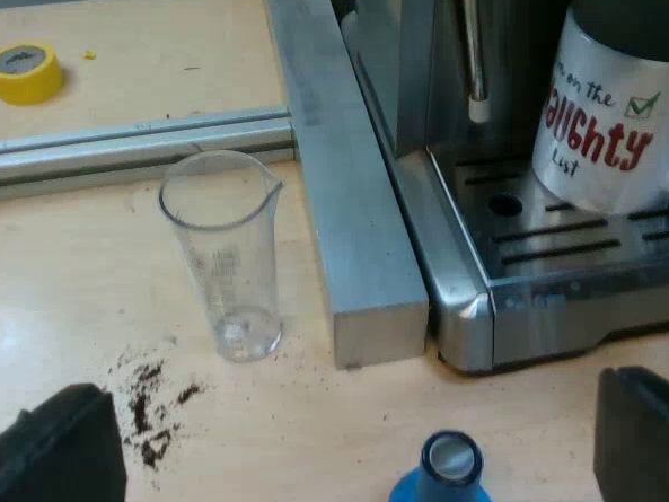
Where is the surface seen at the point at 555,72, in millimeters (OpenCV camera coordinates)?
(116, -93, 363)

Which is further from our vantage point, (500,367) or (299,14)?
(299,14)

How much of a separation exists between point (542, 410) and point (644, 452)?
10.83 inches

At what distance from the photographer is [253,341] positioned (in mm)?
381

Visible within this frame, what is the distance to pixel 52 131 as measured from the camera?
1.763 feet

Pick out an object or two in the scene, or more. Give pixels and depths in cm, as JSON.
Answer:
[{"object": "slotted drip tray", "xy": [557, 241], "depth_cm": 37.1}, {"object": "espresso machine", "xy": [467, 304], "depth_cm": 34.6}, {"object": "wooden table", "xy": [72, 315], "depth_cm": 41.4}, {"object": "thin steam wand", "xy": [475, 55], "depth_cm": 37.9}, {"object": "blue tamper", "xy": [442, 491], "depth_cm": 26.2}, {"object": "mug", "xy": [614, 123], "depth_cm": 34.1}]

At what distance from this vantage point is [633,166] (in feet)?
1.169

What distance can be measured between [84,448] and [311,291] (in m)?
0.316

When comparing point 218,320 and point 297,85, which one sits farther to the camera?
point 297,85

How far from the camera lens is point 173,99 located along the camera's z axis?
561 mm

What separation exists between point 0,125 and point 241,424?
337 mm

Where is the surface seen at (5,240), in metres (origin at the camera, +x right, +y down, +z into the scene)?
(-0.218, -0.007, 0.460)

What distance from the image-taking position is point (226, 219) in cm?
36.4

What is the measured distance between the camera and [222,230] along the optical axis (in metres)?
0.309

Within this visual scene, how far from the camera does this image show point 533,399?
0.364 meters

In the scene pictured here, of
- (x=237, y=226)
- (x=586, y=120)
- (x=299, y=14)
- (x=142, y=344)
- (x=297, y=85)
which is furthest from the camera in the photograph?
(x=299, y=14)

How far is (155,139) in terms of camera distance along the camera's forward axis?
19.29 inches

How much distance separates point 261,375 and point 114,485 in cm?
26.5
